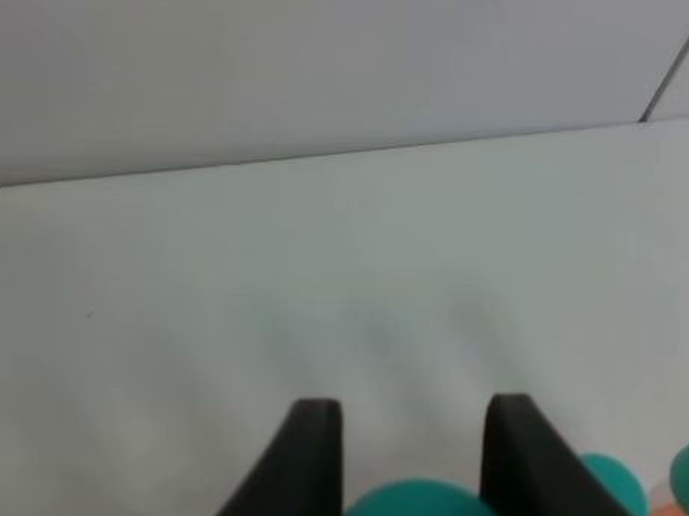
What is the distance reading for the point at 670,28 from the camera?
0.397m

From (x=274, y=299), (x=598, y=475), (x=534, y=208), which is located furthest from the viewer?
(x=534, y=208)

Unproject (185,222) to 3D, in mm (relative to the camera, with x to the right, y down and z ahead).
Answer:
(-63, -14, 362)

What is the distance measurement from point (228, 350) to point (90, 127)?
10.1 centimetres

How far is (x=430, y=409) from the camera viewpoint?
333 millimetres

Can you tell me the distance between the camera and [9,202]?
1.145 ft

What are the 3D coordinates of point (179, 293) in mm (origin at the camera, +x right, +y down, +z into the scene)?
(-62, 13, 342)

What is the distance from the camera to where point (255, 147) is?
15.26 inches

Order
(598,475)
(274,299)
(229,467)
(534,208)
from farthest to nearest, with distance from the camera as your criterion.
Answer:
(534,208)
(274,299)
(229,467)
(598,475)

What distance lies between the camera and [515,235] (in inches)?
15.41

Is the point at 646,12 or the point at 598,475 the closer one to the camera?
the point at 598,475

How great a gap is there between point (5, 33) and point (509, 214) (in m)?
0.215

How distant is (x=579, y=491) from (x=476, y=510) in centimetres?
1.6

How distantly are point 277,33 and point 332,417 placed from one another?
24.2 cm

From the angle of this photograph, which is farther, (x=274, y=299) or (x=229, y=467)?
(x=274, y=299)

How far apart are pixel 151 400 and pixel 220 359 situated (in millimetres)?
29

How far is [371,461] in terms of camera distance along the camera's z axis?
317mm

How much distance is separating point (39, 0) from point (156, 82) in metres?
0.055

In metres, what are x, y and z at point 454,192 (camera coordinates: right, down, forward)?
(0.049, -0.029, 0.400)

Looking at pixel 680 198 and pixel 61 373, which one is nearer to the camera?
pixel 61 373

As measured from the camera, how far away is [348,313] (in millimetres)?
352

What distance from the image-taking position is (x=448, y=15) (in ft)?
1.150

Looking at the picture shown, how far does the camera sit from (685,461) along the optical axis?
0.208 meters
